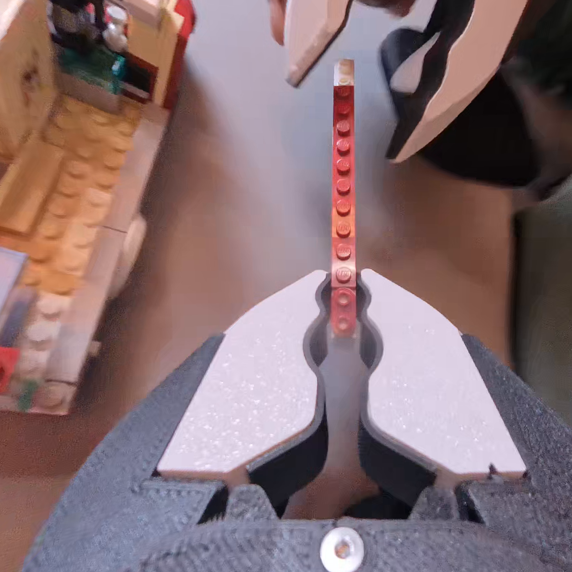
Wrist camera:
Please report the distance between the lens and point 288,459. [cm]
6.8 cm, roughly.

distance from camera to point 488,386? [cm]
Roughly 7.3 cm from the viewpoint.

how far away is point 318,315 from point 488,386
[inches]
Just about 1.8 in.

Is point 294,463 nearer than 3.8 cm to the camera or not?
no

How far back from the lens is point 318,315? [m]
It's 0.101 m away.

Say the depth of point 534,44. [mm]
Roughly 300 mm from the viewpoint.

